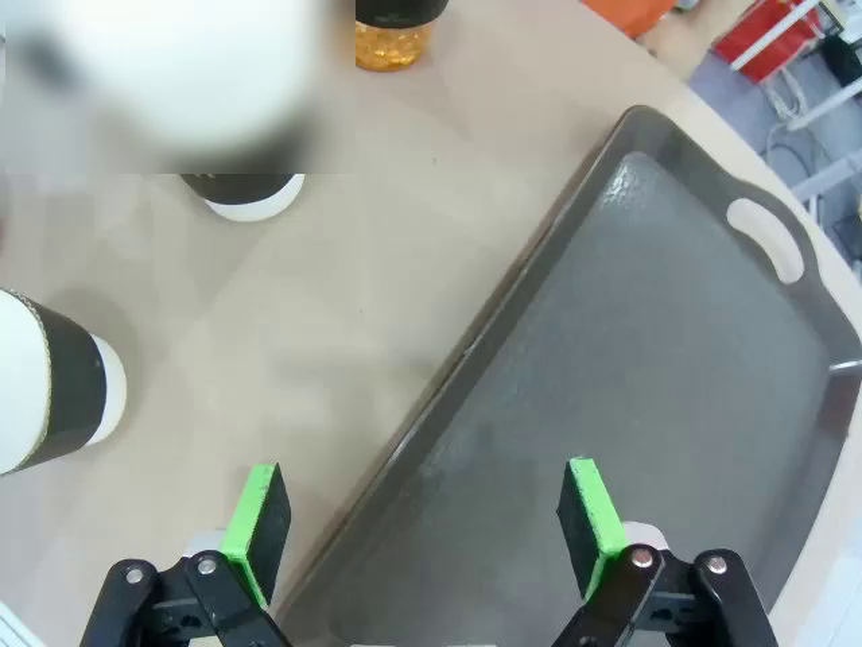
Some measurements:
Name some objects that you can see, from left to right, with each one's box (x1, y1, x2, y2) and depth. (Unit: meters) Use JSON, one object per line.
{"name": "black and white cup", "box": [0, 288, 127, 474], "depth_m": 0.152}
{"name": "black and white cup", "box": [182, 174, 304, 222], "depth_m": 0.208}
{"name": "gray serving tray", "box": [280, 108, 862, 647], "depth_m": 0.275}
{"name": "jar with black lid", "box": [356, 0, 449, 71], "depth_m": 0.231}
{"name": "orange object", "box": [356, 22, 434, 71], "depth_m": 0.246}
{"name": "orange object", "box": [714, 0, 819, 82], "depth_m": 1.621}

